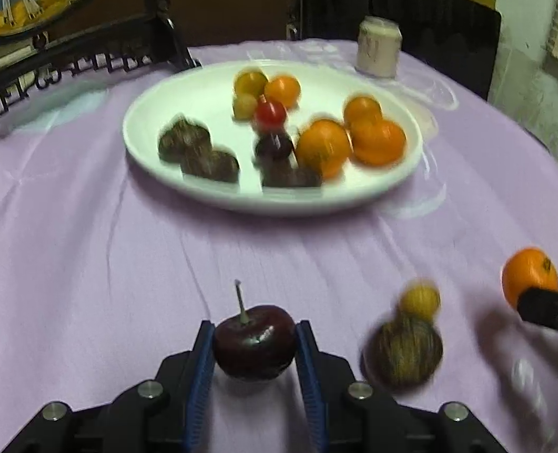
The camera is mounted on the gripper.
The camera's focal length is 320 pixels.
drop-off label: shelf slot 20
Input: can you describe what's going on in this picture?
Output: a black gripper is around a dark, shiny round fruit with a stem, on a light purple surface. behind it there's a big white dish holding red, orange, yellow and dark fruit-like things, and a few more are lying off to the right.
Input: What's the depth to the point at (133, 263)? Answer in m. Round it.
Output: Depth: 0.18 m.
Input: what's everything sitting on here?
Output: a pale purple cloth
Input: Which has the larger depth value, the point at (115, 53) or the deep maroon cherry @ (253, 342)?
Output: The point at (115, 53) is deeper.
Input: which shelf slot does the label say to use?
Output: the label says shelf slot 20.
